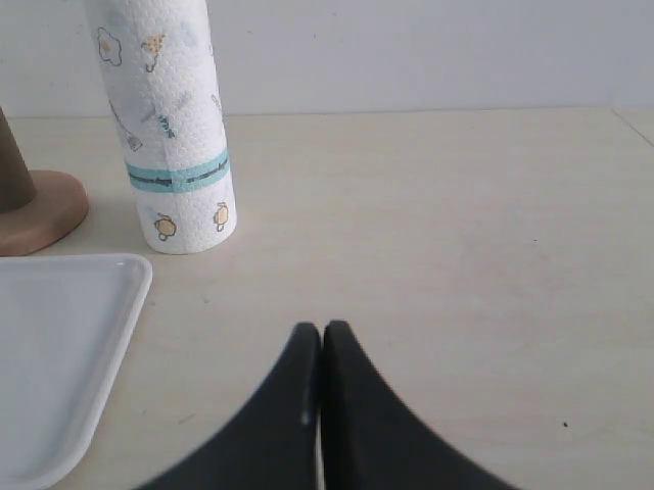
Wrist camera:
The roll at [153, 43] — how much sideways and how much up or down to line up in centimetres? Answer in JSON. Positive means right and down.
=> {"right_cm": -11.0, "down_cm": -6.7}
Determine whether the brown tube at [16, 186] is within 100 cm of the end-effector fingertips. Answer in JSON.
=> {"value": true}
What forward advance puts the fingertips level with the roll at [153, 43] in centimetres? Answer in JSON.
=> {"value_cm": 25.5}
